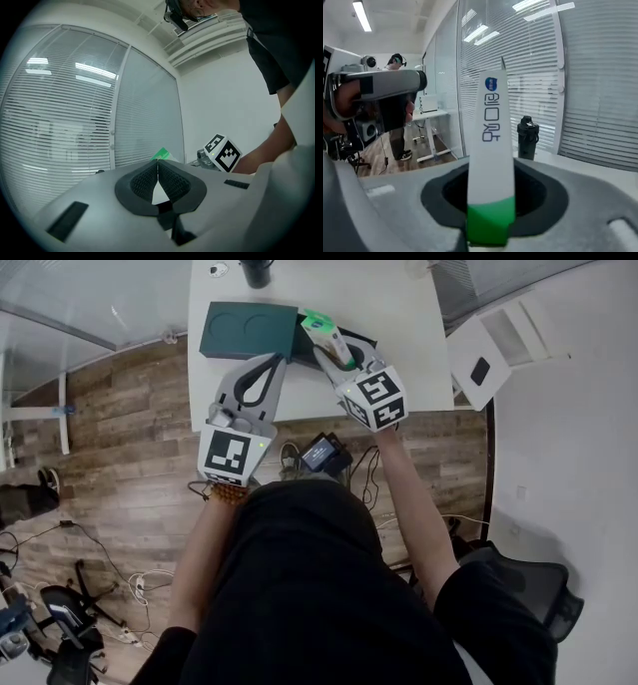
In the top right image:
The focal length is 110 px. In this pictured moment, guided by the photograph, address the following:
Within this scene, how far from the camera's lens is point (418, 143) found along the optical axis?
242.0 cm

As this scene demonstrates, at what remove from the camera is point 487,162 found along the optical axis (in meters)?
0.082

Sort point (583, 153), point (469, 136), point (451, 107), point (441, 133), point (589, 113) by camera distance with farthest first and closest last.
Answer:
point (441, 133) → point (451, 107) → point (469, 136) → point (583, 153) → point (589, 113)

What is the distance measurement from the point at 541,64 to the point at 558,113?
265 mm

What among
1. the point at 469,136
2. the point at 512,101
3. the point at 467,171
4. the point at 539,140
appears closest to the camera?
the point at 467,171

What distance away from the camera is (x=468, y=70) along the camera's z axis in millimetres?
981

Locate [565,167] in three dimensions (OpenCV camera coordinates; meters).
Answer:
(0.356, 0.197, 0.370)

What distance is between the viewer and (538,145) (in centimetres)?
56.6

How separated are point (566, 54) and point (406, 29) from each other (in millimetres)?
4479

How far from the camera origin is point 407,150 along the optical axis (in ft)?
6.612

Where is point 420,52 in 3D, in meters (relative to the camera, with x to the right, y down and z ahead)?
(-2.265, -2.490, 2.978)

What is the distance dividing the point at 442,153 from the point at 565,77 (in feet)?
6.931

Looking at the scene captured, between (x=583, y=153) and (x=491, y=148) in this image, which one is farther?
(x=583, y=153)

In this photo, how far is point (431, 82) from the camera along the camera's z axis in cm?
233.1

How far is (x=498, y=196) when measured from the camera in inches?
2.65

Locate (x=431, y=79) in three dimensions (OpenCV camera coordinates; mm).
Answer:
(-1250, -1102, 2346)

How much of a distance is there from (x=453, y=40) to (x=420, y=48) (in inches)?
118.31

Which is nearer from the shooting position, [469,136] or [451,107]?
[469,136]

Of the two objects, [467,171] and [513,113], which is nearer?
[467,171]

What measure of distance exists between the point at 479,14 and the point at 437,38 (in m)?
1.454

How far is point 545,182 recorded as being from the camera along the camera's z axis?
5.9cm

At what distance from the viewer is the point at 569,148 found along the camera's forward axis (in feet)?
1.379

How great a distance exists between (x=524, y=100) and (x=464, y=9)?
51.26 inches
